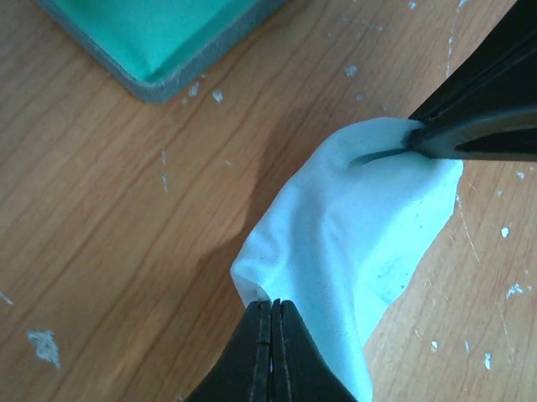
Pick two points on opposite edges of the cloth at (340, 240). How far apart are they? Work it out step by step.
Actual size ~ 6.0 cm
Edge pixels: (268, 209), (413, 272)
Size in the image = sqrt((413 - 268)**2 + (272 - 209)**2) = 158 px
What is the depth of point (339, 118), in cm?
13.6
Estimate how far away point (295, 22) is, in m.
0.138
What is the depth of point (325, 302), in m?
0.107
